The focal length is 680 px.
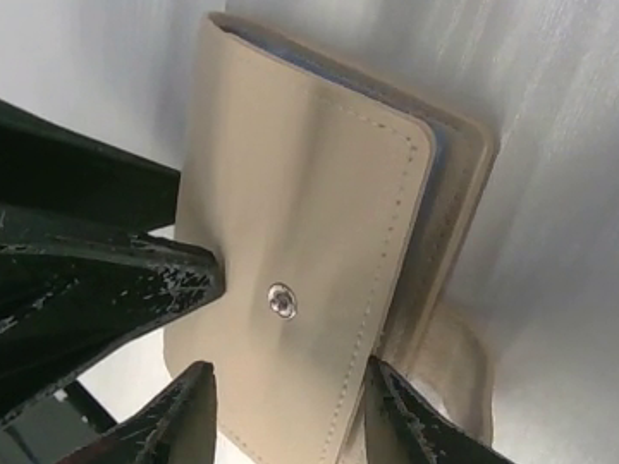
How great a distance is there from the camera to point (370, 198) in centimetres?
13.4

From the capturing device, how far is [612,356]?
127 millimetres

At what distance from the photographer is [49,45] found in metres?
0.23

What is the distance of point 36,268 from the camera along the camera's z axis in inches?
5.62

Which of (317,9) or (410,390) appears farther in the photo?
(317,9)

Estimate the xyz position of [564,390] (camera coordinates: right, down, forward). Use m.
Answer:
(0.052, 0.032, 0.135)

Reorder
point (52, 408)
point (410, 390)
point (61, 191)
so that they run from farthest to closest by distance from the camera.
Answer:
point (52, 408)
point (61, 191)
point (410, 390)

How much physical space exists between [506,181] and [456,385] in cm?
4.8

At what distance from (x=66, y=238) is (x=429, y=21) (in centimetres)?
8.7

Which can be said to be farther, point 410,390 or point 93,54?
point 93,54

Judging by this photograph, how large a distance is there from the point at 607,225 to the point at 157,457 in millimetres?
88

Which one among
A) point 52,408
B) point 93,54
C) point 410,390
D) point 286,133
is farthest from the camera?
point 52,408

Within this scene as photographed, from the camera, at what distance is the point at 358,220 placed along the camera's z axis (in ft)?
0.45

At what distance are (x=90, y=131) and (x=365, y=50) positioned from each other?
0.388 ft

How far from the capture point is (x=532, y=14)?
0.12 meters

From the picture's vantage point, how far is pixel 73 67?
0.23 metres

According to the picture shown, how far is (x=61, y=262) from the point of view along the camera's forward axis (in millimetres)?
144

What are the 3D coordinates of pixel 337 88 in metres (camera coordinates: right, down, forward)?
(0.006, -0.028, 0.135)

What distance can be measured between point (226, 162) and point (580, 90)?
0.258ft

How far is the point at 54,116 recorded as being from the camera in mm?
243

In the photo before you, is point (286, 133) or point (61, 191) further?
point (61, 191)

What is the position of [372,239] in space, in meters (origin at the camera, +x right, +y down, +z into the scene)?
(0.013, 0.002, 0.136)

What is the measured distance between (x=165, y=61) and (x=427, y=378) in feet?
0.37
